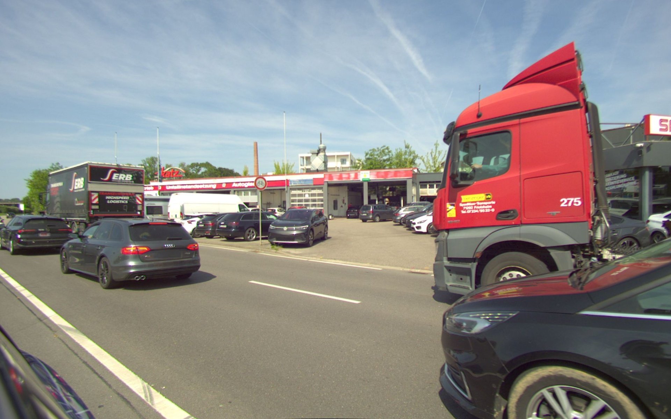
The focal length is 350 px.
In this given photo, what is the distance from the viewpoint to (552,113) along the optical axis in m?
4.95

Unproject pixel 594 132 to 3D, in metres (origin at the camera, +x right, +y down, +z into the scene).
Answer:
(3.48, -0.97, 4.58)

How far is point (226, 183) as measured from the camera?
140ft

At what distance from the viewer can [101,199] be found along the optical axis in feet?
53.2

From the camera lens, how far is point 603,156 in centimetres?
455

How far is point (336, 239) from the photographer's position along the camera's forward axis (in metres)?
19.0

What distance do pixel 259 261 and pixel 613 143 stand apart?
9.58 m

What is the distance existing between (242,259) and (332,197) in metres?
32.7

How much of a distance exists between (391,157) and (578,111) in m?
52.4

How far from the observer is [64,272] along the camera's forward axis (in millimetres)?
9028

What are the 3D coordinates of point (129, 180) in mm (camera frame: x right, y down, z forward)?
(-9886, -1318, 17192)

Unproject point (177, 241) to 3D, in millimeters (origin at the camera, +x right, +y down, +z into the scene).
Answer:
(-2828, 604, 6451)

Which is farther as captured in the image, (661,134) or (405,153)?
(405,153)

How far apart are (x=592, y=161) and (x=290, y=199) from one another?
3650 centimetres

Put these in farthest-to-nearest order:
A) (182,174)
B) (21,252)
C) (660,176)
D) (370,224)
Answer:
(182,174) → (370,224) → (21,252) → (660,176)

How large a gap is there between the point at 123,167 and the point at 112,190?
1219 mm

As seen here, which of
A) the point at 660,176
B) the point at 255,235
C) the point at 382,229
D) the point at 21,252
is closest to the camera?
the point at 660,176

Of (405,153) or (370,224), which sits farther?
(405,153)

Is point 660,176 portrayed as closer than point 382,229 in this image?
Yes

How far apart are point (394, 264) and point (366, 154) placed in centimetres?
4846

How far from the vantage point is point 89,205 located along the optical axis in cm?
1661

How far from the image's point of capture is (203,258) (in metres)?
6.87

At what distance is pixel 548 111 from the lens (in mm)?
4922
